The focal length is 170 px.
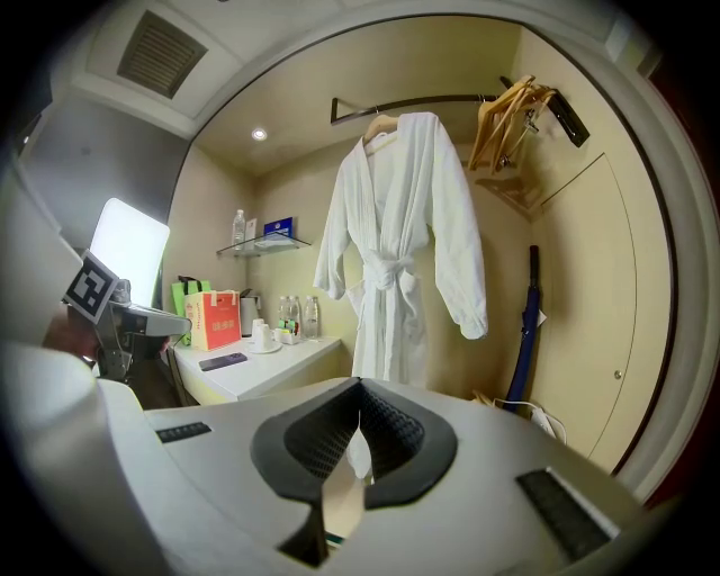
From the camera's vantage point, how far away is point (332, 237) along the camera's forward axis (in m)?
0.603

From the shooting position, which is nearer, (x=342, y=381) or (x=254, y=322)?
(x=342, y=381)

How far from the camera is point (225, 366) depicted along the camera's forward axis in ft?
1.465

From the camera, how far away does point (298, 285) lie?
906mm

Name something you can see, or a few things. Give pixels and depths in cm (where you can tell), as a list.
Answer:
- bathrobe (399, 236): 42.4 cm
- rail (450, 98)

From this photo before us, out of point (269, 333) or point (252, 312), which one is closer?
point (269, 333)

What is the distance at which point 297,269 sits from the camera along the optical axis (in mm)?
908

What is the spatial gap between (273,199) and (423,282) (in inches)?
41.67

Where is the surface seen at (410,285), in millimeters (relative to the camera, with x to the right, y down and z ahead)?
(112, -12, 382)

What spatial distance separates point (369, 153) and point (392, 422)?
716mm

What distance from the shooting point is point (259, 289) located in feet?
3.341

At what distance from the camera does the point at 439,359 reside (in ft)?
2.184

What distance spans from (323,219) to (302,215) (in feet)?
0.513

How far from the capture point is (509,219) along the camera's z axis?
560 mm

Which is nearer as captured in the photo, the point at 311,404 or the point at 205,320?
the point at 311,404

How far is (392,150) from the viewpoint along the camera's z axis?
0.464 meters

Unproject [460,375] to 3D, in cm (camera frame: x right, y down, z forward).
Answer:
(43.0, 36.7, 63.3)

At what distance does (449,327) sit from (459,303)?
36.0cm
